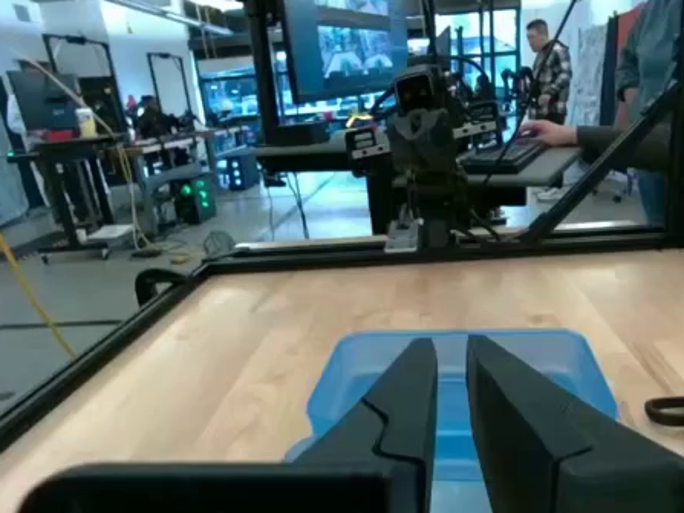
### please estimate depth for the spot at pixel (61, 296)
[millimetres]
Approximately 3155 millimetres.

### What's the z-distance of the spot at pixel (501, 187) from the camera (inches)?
Close to 37.4 inches.

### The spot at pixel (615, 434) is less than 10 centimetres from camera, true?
Yes

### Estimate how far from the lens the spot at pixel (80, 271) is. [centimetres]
That's 360.0 centimetres.

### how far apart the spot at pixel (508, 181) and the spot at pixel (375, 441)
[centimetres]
That's roughly 95.0 centimetres.

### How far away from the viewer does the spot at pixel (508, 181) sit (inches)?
Looks like 37.0 inches.

